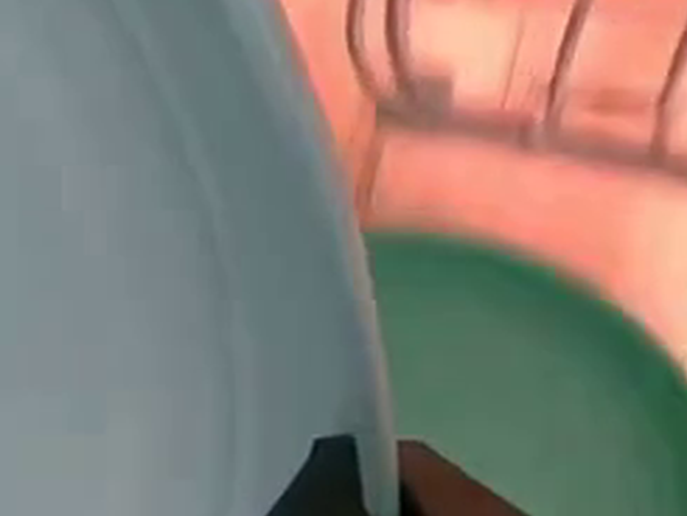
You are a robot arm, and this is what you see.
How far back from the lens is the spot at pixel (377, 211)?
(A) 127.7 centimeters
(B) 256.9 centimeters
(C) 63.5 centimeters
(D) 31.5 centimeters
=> D
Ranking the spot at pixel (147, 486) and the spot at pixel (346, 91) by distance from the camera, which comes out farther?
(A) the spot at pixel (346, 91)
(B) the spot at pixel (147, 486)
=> A
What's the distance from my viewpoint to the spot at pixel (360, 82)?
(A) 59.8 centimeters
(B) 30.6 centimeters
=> B
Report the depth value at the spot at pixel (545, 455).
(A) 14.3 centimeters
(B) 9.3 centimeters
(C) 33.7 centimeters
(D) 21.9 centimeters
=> C
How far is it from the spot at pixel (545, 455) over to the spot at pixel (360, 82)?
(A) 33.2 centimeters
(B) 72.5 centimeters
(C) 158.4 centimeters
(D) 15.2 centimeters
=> D
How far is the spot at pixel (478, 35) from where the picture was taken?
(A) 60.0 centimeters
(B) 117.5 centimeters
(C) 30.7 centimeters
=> C
